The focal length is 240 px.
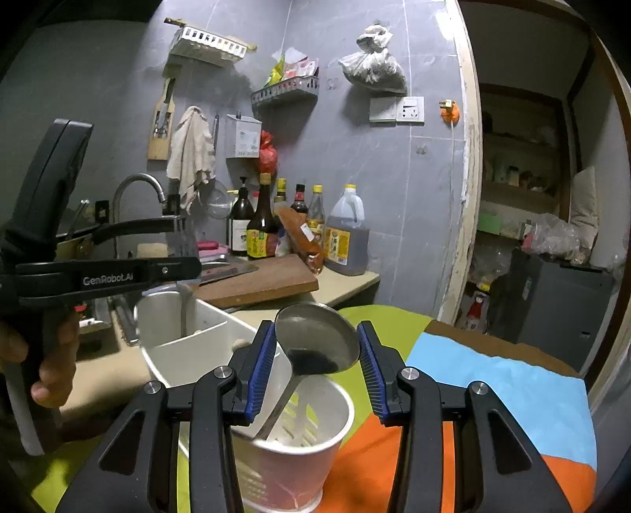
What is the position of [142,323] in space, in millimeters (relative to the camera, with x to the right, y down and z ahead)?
(-136, 48, 154)

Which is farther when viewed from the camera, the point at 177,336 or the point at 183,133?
the point at 183,133

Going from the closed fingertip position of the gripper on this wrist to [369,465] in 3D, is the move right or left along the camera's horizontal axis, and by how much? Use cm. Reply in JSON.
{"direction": "right", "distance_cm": 4.9}

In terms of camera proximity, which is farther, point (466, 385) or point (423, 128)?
point (423, 128)

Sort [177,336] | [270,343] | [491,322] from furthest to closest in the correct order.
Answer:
[491,322], [177,336], [270,343]

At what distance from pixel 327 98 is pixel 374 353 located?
0.875 meters

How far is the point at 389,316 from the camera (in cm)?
43.2

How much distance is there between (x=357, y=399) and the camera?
23.3cm

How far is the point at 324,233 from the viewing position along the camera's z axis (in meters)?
0.721

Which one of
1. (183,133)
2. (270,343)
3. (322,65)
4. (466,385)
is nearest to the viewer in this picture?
(270,343)

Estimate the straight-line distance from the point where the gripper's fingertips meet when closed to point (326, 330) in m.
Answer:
0.019

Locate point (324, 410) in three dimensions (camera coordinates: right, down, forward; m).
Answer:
(0.006, 0.079, 0.114)

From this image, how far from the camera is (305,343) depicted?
0.111 metres

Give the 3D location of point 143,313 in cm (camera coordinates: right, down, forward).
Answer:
(-13.9, 4.1, 16.0)

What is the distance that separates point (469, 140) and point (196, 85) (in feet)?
2.839

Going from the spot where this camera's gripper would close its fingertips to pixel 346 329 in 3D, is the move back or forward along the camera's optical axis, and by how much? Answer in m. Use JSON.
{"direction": "back", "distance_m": 0.019}

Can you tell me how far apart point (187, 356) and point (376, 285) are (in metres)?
0.642

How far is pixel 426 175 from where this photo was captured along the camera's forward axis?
579 millimetres

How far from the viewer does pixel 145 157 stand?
0.550 m

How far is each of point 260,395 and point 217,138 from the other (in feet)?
2.856

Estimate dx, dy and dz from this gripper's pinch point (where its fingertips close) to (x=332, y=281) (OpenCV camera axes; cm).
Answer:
(4.9, 0.9, 49.9)

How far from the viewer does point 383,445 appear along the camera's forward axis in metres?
0.172

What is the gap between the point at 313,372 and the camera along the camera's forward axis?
0.352 ft

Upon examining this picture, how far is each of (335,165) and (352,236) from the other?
26.9 centimetres

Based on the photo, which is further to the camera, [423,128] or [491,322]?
[491,322]

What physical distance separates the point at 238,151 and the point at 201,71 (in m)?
0.352

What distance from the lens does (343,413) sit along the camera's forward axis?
0.098 meters
